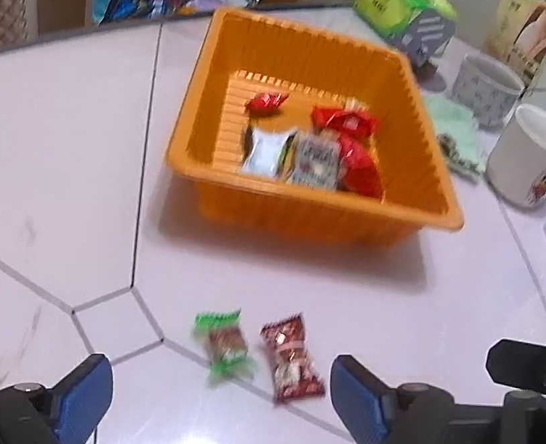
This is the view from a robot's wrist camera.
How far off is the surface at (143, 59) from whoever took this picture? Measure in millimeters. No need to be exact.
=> 508 millimeters.
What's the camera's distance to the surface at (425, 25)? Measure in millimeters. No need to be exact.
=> 602 millimeters.
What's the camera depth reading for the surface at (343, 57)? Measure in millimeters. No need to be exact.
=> 520 millimeters.
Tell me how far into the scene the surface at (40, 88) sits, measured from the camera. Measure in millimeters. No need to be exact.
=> 438 millimeters.
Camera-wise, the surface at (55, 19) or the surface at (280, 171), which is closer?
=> The surface at (280, 171).
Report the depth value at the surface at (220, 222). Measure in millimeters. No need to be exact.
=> 380 millimeters.
